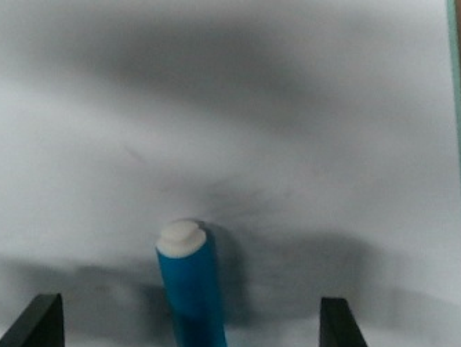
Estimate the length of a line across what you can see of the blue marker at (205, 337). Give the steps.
Physical span ≈ 1.5 cm
Edge pixels: (178, 343), (224, 334)
Apparent span = √((224 − 178)² + (343 − 334)²) = 47 px
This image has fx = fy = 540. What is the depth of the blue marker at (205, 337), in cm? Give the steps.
Depth = focal length × physical span ÷ apparent span = 540 × 1.5 ÷ 47 = 17.2 cm
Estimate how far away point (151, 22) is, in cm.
15.2
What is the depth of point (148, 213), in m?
0.168
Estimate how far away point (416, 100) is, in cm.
15.8
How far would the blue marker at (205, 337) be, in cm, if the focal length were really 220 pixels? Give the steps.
Depth = focal length × physical span ÷ apparent span = 220 × 1.5 ÷ 47 = 7.0 cm
